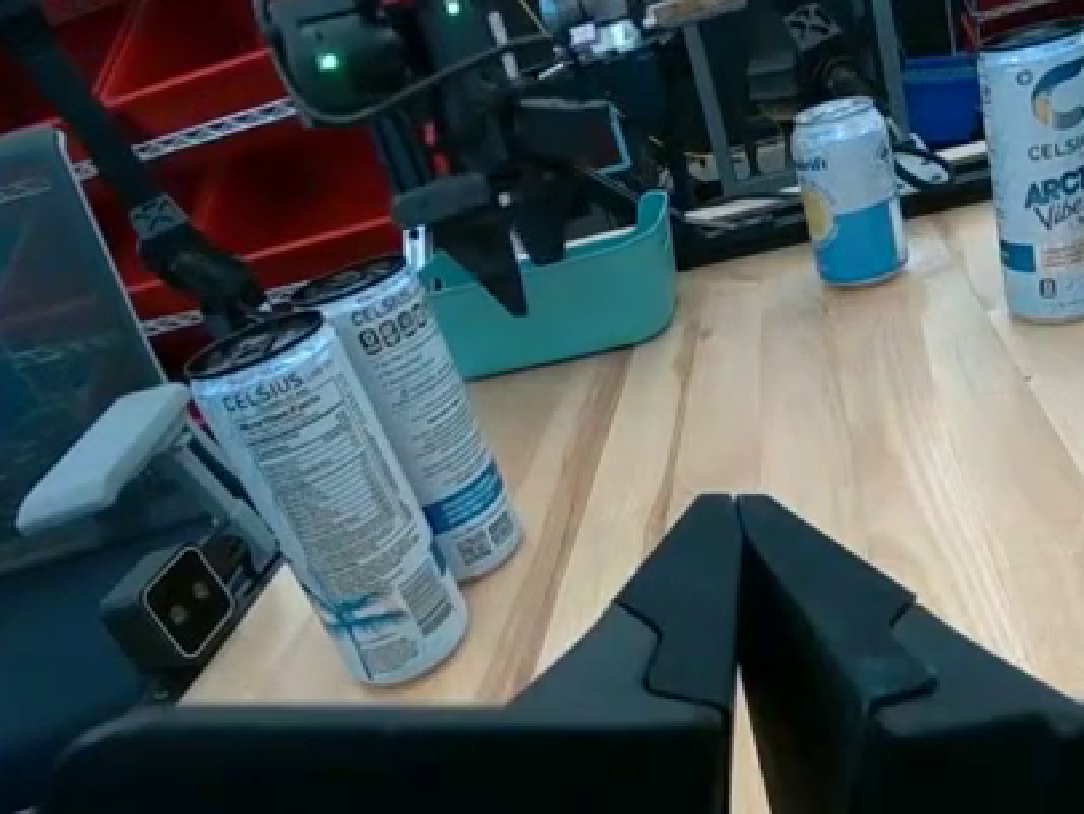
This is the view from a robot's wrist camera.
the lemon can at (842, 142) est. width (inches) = 2.5
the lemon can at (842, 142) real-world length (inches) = 5.0
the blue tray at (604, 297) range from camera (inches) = 24.8
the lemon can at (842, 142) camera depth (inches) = 22.9
